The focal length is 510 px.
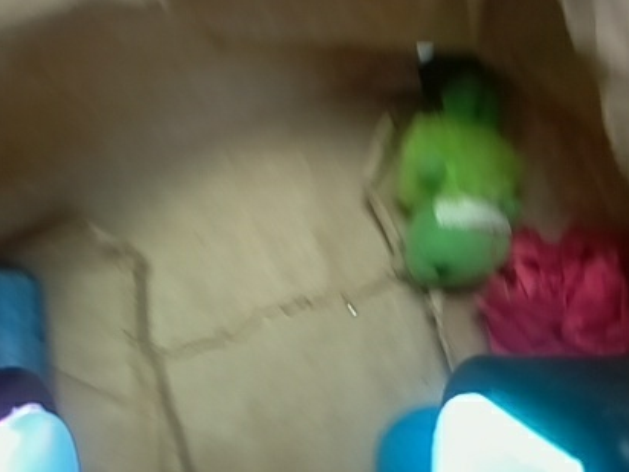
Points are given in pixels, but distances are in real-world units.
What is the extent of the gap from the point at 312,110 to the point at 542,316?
0.388 ft

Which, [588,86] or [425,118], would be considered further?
[425,118]

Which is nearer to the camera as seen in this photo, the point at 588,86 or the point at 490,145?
the point at 588,86

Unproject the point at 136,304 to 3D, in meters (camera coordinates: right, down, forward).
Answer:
(-0.067, 0.026, 0.186)

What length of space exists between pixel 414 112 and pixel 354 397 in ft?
0.386

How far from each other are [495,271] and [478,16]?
0.084 meters

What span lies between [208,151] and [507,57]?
4.52 inches

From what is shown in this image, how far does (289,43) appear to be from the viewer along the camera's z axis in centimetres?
18.2

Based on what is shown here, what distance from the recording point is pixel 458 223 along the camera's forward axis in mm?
178

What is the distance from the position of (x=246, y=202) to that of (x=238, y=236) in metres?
0.015

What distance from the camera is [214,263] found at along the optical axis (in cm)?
19.7

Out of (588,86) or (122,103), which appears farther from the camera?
(122,103)

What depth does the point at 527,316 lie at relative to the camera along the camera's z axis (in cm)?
17.2

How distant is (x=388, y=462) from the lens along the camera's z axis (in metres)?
0.182

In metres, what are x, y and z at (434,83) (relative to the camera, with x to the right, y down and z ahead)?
(0.049, -0.062, 0.211)

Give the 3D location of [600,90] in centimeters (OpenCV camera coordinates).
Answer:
(6.9, -3.5, 12.7)

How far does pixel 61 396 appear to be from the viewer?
0.567 feet

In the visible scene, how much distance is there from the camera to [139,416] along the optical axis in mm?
173

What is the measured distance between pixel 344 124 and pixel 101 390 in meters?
0.145

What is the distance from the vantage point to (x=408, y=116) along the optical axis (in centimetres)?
21.5

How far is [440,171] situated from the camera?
0.180m
